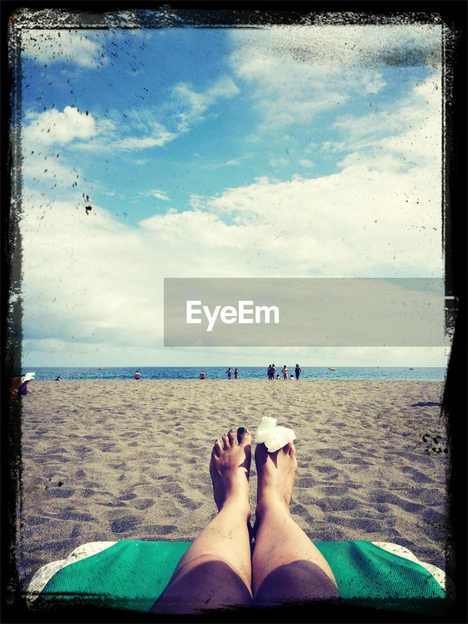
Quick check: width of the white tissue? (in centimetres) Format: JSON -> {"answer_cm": 7.8}
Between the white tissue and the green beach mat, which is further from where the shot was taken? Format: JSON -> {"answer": "white tissue"}
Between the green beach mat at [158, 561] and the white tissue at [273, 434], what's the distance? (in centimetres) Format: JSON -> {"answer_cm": 34.6}
